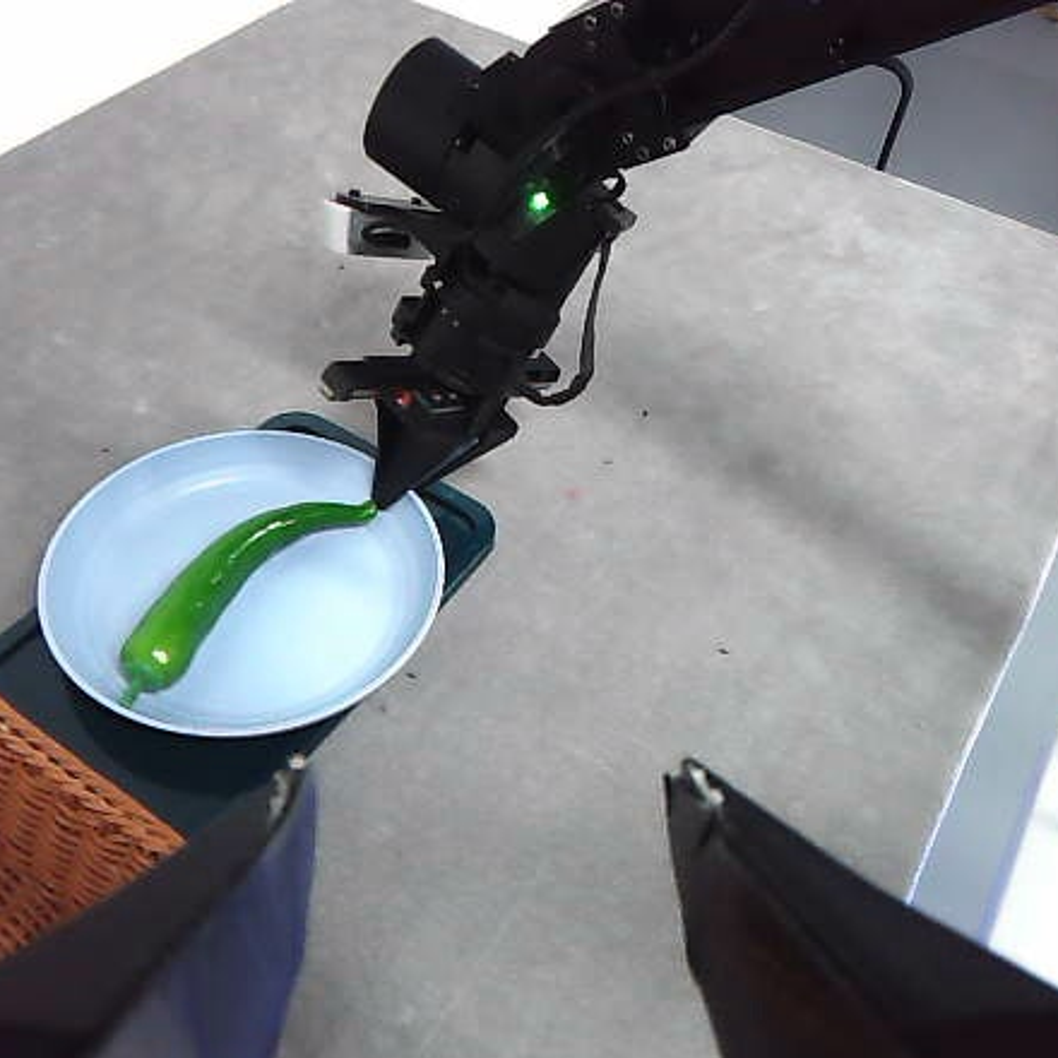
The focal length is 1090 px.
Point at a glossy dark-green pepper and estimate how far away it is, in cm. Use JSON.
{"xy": [171, 631], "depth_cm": 53.0}
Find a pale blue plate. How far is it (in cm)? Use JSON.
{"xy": [337, 611], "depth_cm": 57.2}
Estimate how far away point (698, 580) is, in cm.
61.0
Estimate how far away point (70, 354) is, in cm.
68.9
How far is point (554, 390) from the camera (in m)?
0.70
